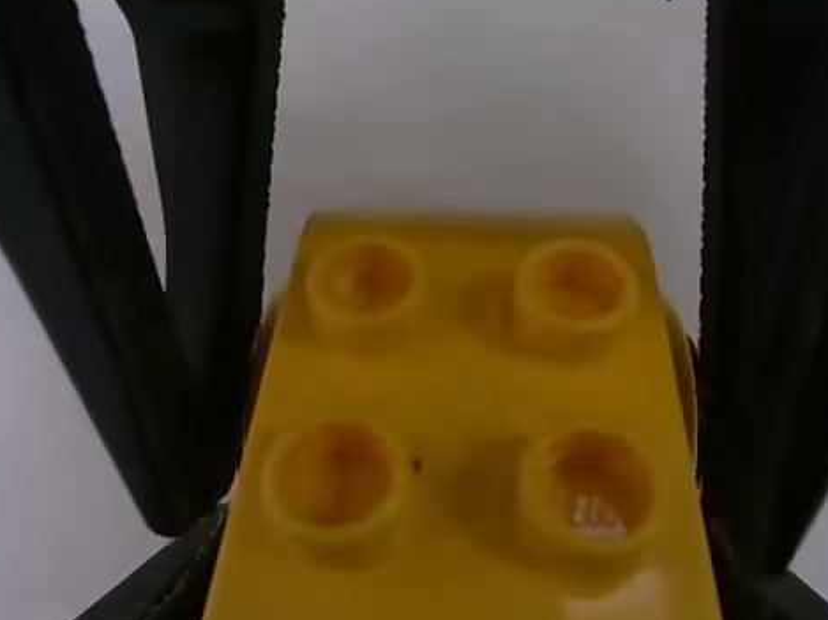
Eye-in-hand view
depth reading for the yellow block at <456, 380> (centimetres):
6
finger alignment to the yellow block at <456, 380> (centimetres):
right 0 / up 4
